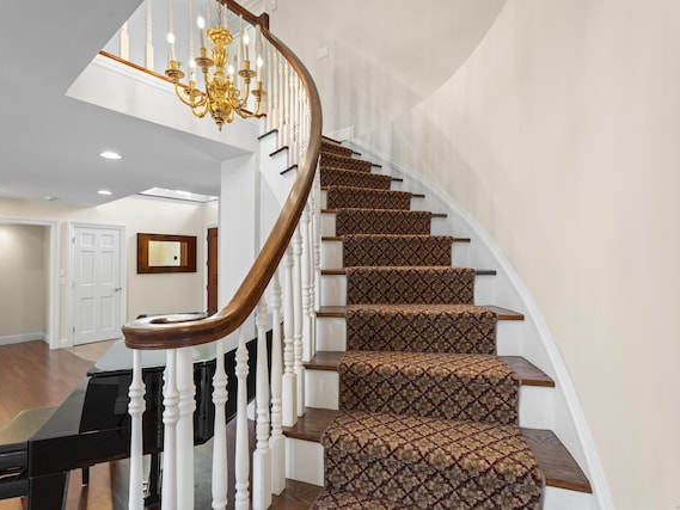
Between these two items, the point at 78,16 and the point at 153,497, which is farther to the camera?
the point at 153,497

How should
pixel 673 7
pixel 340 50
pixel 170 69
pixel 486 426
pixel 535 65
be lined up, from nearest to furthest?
pixel 673 7 < pixel 486 426 < pixel 535 65 < pixel 170 69 < pixel 340 50

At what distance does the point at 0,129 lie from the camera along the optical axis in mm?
2659

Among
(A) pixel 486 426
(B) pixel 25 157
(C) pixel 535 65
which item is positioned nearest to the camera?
(A) pixel 486 426

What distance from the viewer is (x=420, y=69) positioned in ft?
11.1

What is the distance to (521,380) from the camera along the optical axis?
1.44 meters

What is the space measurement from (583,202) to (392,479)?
1138 mm

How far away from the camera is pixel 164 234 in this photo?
7.11 m

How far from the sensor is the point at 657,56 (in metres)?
0.93

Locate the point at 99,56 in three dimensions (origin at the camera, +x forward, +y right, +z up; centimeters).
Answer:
(228, -149, 123)

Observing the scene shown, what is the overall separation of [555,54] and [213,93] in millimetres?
1838

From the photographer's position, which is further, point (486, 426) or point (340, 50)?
point (340, 50)

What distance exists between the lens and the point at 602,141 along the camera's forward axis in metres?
1.17

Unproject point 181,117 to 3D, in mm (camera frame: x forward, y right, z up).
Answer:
(2740, -1179, 1018)

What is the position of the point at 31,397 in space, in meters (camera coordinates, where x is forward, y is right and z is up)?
(3.96, -3.32, -1.53)

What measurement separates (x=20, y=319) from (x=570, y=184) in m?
8.24

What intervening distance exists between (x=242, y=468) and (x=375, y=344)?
2.81 feet

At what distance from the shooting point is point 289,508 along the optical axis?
3.90 ft

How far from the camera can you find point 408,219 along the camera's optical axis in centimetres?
267

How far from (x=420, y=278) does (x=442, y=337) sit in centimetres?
41

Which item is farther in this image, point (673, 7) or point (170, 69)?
point (170, 69)

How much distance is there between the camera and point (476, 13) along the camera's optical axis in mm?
2939

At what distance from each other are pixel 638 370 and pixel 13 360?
23.4 feet
